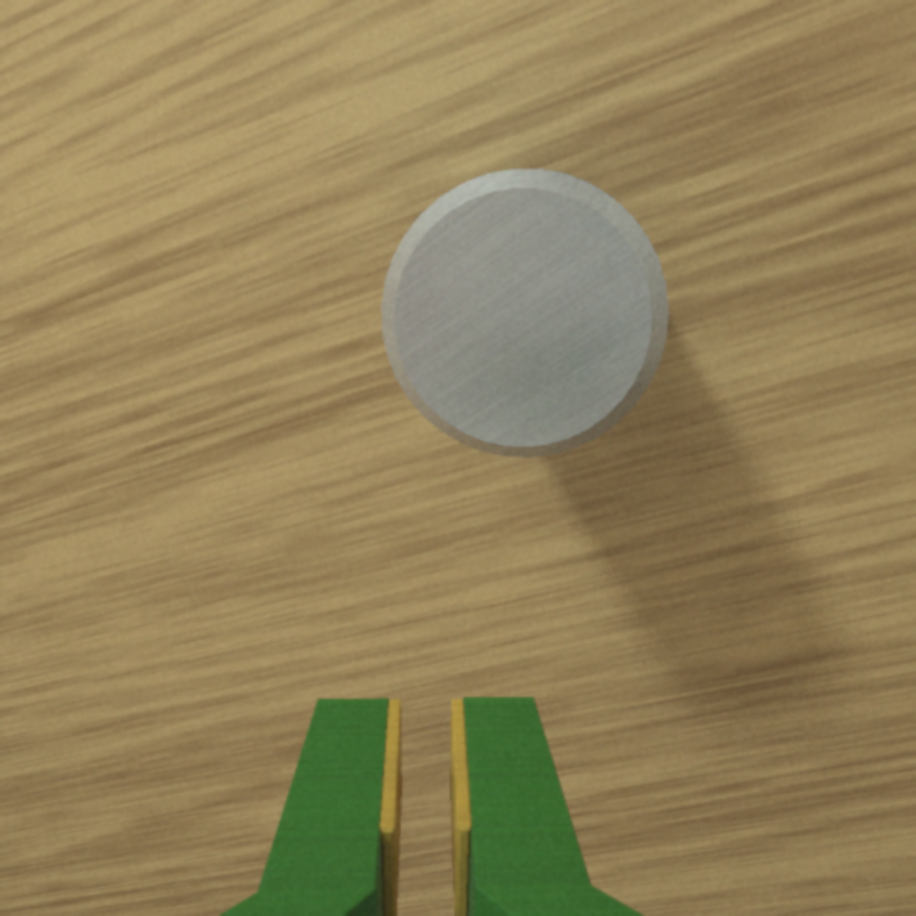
I need the distance from the fingertips to the can. Report lengths in cm. Answer in a sentence.
=> From the end effector fingertips to the can it is 10.1 centimeters.
Give the lateral move that would center the gripper on pixel (267, 735). Report lengths in cm. Answer in a sentence.
=> Seen from the wrist camera, pixel (267, 735) is offset from the fingertips by 8.0 centimeters to the left.
What is the current distance between the fingertips and pixel (535, 486)? Report lengths in cm. Answer in a sentence.
=> The straight-line distance between the gripper tips and pixel (535, 486) is 21.6 centimeters.
Which direction, left or right, aligns the end effector with pixel (895, 48)? Tell me briefly.
=> To grasp pixel (895, 48), the jaws have to slide right.
if the hand moves 10 centimeters straight ahead, does it still fall short of pixel (267, 735)
=> Yes.
how far ahead along the gripper direction is pixel (895, 48)
Report lengths in cm. Answer in a sentence.
=> The approach depth from the fingertips to pixel (895, 48) is about 19.4 centimeters.
